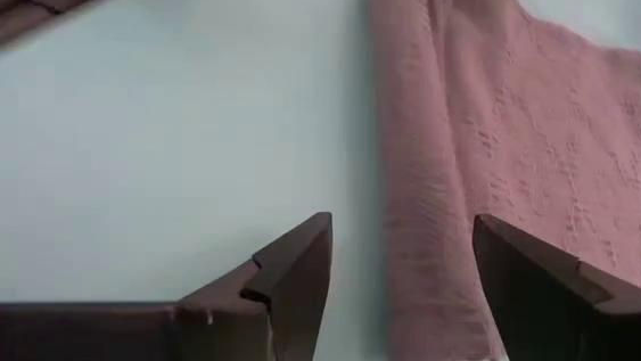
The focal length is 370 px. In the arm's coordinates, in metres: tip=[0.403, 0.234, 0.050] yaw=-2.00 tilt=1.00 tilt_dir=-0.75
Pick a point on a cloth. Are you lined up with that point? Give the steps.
Cloth: at (542, 134)
Spot straight below the gripper: (340, 271)
Offset right in the image ~ 0.121 m
Offset up in the image ~ 0.095 m
Image right, in the arm's axes = (cos(yaw), sin(yaw)) = (cos(-2.00), sin(-2.00)) = (-0.416, -0.909)
Image up, in the arm's axes = (-sin(yaw), cos(yaw)) = (0.909, -0.416)
Move = offset right * image right + offset up * image up = 0.121 * (-0.416, -0.909) + 0.095 * (0.909, -0.416) = (0.036, -0.150) m
Target = tip + move = (0.403, 0.234) + (0.036, -0.150) = (0.439, 0.084) m
Length of the move = sqrt(0.036**2 + (-0.150)**2) = 0.154 m
Lined up (within 0.02 m)? 0.154 >= 0.02, so no
